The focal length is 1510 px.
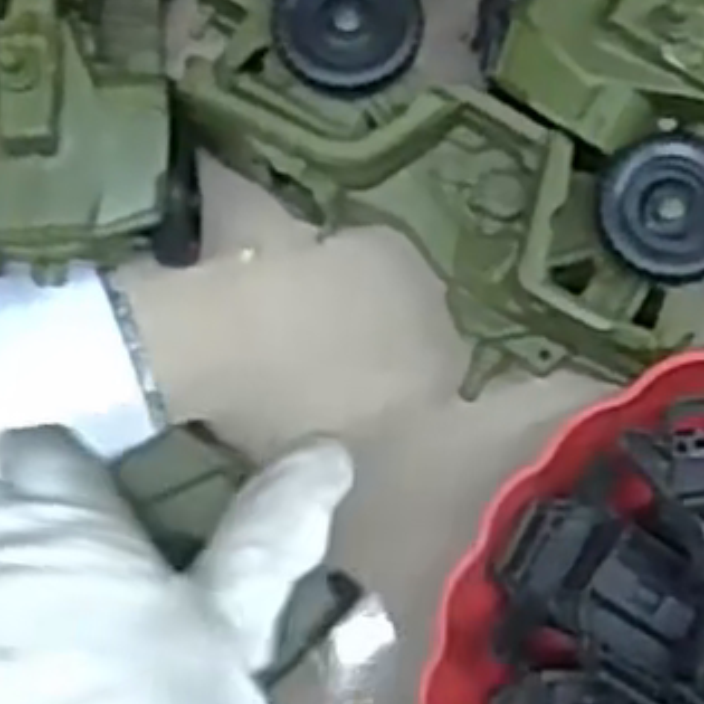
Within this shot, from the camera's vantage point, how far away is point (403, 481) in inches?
20.21

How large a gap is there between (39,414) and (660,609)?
8.56 inches

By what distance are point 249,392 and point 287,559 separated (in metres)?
0.120

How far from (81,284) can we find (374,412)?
10.9cm

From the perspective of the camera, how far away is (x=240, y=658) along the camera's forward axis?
39.7 cm

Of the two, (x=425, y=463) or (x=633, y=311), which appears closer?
(x=633, y=311)

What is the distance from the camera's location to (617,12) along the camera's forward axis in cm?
44.7

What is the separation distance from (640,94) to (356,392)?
0.140m

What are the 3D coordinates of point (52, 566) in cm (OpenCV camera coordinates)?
(-7.5, 5.4, 38.6)

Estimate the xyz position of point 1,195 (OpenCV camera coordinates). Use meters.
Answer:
(-0.106, -0.047, 0.467)

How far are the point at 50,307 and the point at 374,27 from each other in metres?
0.152

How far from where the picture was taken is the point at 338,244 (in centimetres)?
51.5

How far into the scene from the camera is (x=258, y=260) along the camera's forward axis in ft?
1.719

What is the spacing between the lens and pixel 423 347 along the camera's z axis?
1.680 feet

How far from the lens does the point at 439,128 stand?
0.460 metres

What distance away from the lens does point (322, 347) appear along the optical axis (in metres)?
0.519

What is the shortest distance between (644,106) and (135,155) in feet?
0.512

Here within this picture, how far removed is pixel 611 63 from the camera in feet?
1.500

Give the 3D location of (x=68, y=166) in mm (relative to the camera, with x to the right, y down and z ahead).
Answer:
(-86, -56, 466)
